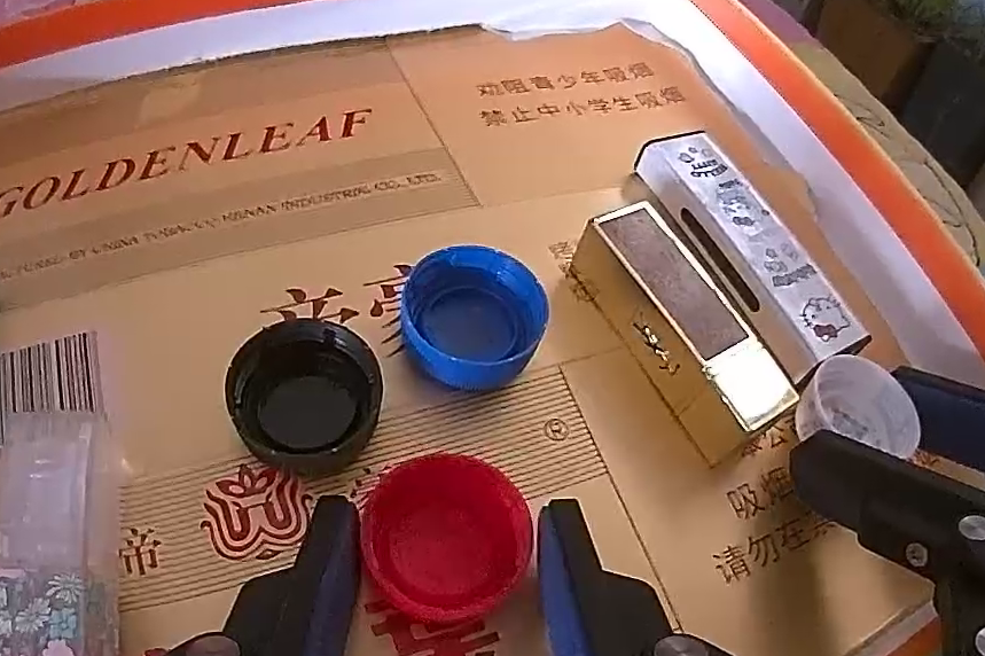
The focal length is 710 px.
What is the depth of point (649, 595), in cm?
9.3
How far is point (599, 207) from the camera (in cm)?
18.7
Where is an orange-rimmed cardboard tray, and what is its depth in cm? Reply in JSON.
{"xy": [262, 4], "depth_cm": 19.7}
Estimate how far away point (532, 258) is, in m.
0.17
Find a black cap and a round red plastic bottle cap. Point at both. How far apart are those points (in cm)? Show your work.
Black cap: pixel (304, 396), depth ≈ 13.9 cm
Round red plastic bottle cap: pixel (447, 545), depth ≈ 12.6 cm
Difference in the image plane ≈ 3.9 cm
Depth difference = 13.9 - 12.6 = 1.3 cm
Distance = sqrt(difference in the image plane^2 + depth difference^2) = sqrt(3.9^2 + 1.3^2) = 4.1 cm
